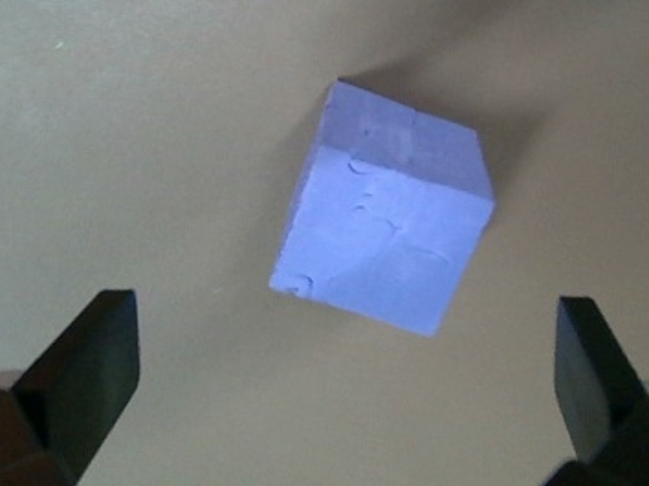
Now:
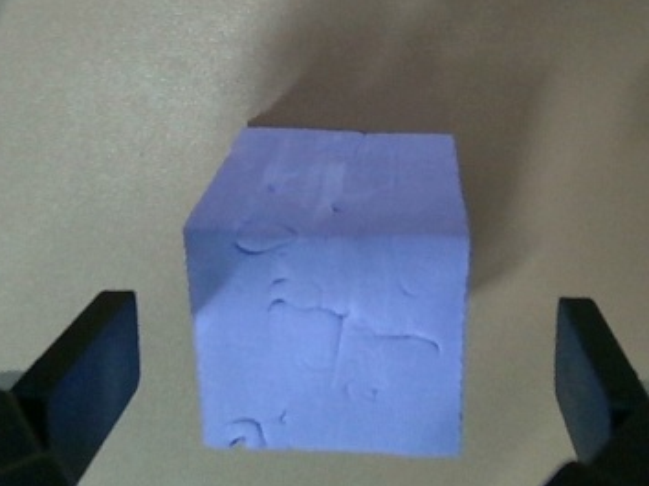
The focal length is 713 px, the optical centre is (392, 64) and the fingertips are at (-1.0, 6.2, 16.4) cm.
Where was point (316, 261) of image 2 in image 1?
[395, 189]
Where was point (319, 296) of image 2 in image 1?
[388, 211]
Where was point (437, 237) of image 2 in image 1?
[475, 196]
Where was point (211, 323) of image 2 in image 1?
[310, 208]
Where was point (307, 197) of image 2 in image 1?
[391, 146]
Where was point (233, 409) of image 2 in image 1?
[300, 267]
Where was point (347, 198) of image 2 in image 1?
[416, 155]
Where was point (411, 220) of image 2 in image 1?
[459, 182]
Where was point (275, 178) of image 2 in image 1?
[368, 126]
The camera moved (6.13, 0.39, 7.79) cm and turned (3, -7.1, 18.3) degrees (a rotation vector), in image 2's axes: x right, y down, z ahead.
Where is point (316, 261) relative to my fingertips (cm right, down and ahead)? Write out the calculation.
Same point in image 1: (395, 189)
Lens distortion: small
Corrected for the turn = (395, 189) rotated by (-3, 7.1, -18.3) degrees = (529, 207)
Disparity in x = 529 - 316 = 213 px
Pixels from centre = 529 - 392 = 137 px
Depth = (focal length × move right - pixels from centre × move ahead) / disparity = (713 × 6.13 - 137 × 7.79) / 213 = (4370.69 - 1067.23) / 213 = 3303.46 / 213 = 15.5 cm
Right of the camera = (x - centre x) × depth / focal length = (316 - 392) × 15.5 / 713 = -1.7 cm
Down from the camera = (y - centre y) × depth / focal length = (261 - 64) × 15.5 / 713 = 4.3 cm
Offset = (right, down, depth) - fingertips = (-1.7, 4.3, 15.5) - (-1.0, 6.2, 16.4) = (-0.7, -1.9, -0.9) cm
Is that point where the fingertips would close? no
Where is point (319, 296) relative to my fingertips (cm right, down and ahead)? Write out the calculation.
Same point in image 1: (388, 211)
Lens distortion: small
Corrected for the turn = (388, 211) rotated by (-3, 7.1, -18.3) degrees = (529, 231)
Disparity in x = 529 - 319 = 210 px
Pixels from centre = 529 - 392 = 137 px
Depth = (focal length × move right - pixels from centre × move ahead) / disparity = (713 × 6.13 - 137 × 7.79) / 210 = (4370.69 - 1067.23) / 210 = 3303.46 / 210 = 15.7 cm
Right of the camera = (x - centre x) × depth / focal length = (319 - 392) × 15.7 / 713 = -1.6 cm
Down from the camera = (y - centre y) × depth / focal length = (296 - 64) × 15.7 / 713 = 5.1 cm
Offset = (right, down, depth) - fingertips = (-1.6, 5.1, 15.7) - (-1.0, 6.2, 16.4) = (-0.6, -1.1, -0.7) cm
Is that point where the fingertips would close? maybe
